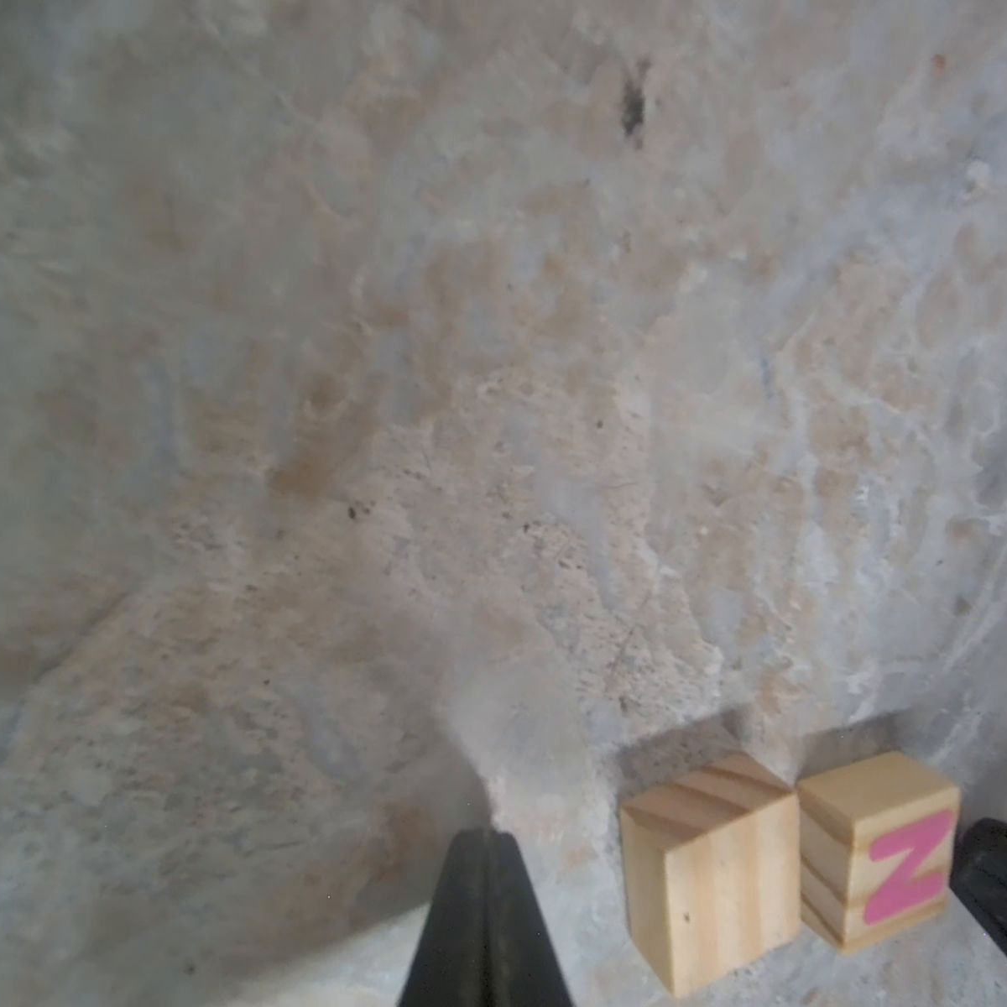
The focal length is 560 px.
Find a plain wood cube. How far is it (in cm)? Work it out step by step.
Position in the image: (711, 830)
Opposite edges: (628, 909), (797, 836)
Apparent span = √((797 - 628)² + (909 - 836)²) = 184 px
Real span ≈ 3.4 cm
Distance = focal length × real span / apparent span = 560 × 3.4 / 184 = 10.3 cm
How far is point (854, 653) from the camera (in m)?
0.122
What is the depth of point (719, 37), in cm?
8.9
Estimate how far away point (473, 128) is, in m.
0.080
